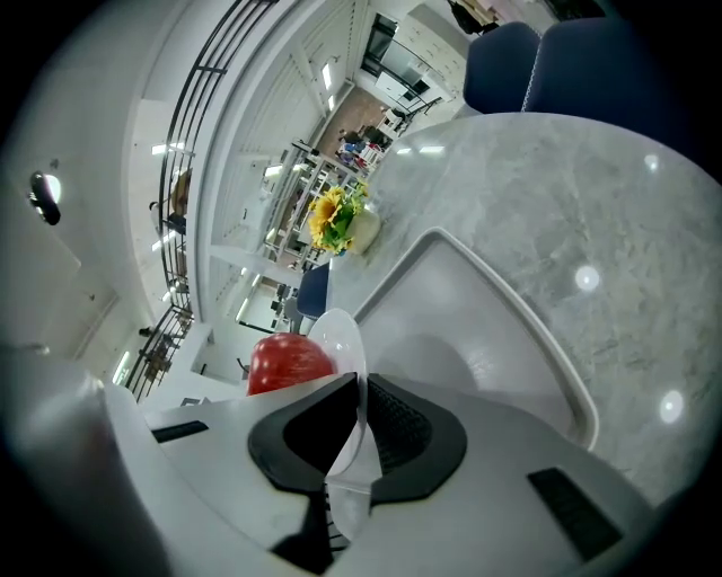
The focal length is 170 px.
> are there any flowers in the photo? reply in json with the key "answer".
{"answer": "yes"}
> Along the viewing direction, how far away is point (220, 318)? No need to be exact. Write numbers in words.
four hundred nine centimetres
> So how far away from us is point (223, 196) in this picture? No need to be exact. Write numbers in words.
two hundred six centimetres
> Please compare the apple at (287, 362) and point (460, 263) and say which is nearer to the camera.
the apple at (287, 362)
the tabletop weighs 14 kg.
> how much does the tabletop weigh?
the tabletop weighs 14 kg.
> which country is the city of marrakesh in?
morocco
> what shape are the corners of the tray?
the tray's corners are rounded.
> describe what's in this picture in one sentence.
a gripper with black fingertips holds a pale dish by its edge near a red apple, with a tray and a pot of yellow flowers on a grey marbled tabletop in a big bright indoor space.
